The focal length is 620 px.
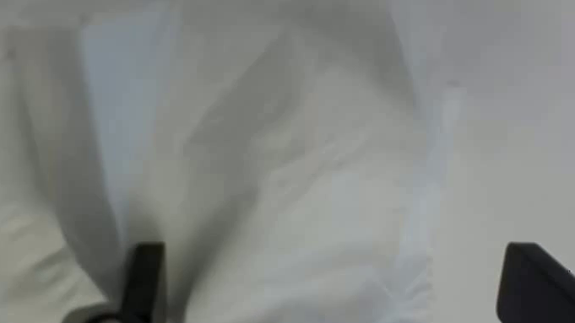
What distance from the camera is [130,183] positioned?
5.95 inches

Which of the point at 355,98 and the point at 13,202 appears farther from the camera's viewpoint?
the point at 355,98

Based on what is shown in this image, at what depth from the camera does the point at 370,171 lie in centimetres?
18.6

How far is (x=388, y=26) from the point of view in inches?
6.73

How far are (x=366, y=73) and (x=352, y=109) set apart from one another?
0.40 inches

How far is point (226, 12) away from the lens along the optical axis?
0.490 feet

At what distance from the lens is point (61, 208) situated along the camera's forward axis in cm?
14.9

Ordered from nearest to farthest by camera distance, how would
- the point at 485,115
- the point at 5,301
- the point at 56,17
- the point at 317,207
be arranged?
1. the point at 56,17
2. the point at 5,301
3. the point at 317,207
4. the point at 485,115

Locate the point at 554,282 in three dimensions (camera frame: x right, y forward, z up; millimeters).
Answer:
(57, 141, -27)

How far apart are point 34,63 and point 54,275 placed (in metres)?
0.06

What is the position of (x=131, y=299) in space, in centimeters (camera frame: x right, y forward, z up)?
(-3.2, 12.4, -2.9)

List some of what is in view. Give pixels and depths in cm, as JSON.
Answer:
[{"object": "white napkin", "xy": [311, 195], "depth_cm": 17.7}]

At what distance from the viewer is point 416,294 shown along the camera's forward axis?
8.57 inches

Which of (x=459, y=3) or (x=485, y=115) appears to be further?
(x=485, y=115)

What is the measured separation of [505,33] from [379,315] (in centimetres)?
9.5

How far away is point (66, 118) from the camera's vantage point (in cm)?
13.9

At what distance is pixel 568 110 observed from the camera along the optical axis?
0.22 metres

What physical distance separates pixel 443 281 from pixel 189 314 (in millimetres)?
109
